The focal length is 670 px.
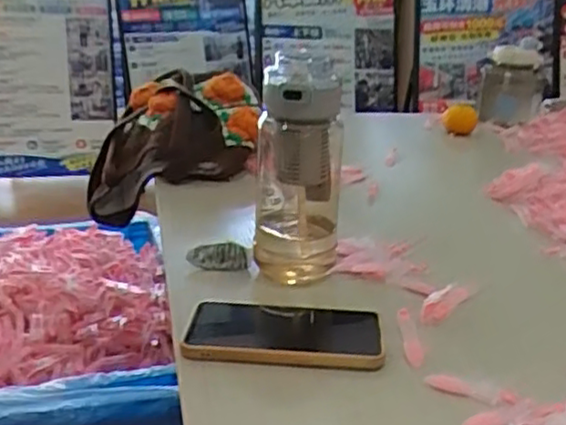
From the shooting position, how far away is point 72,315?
1.16 metres

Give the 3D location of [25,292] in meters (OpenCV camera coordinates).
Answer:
(-0.456, 0.141, 1.219)

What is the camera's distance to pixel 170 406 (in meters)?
1.01

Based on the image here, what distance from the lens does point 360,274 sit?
644 millimetres

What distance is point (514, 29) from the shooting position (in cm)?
262.2

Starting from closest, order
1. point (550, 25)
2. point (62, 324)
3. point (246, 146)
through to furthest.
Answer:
point (246, 146) → point (62, 324) → point (550, 25)

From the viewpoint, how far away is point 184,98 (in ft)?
3.13

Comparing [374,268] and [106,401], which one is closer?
[374,268]

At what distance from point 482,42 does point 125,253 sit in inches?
70.98

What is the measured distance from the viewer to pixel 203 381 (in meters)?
0.51

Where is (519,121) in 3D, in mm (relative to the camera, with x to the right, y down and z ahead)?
(431, -165, 1203)

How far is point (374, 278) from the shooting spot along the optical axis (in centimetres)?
63.6

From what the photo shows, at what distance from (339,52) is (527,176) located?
6.250 ft

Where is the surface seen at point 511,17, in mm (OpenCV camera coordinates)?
(898, -765, 2602)

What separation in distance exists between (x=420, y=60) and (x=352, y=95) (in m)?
0.29

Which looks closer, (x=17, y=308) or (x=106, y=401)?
(x=106, y=401)

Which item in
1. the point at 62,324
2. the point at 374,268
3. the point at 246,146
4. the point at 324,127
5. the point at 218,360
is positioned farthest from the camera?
the point at 62,324

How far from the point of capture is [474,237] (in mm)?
744

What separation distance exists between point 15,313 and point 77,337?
147 mm

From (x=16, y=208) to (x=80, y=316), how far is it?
1.66m

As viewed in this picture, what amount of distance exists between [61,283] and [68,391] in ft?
0.82

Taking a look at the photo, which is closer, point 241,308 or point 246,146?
point 241,308

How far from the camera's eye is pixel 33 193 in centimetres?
267.0
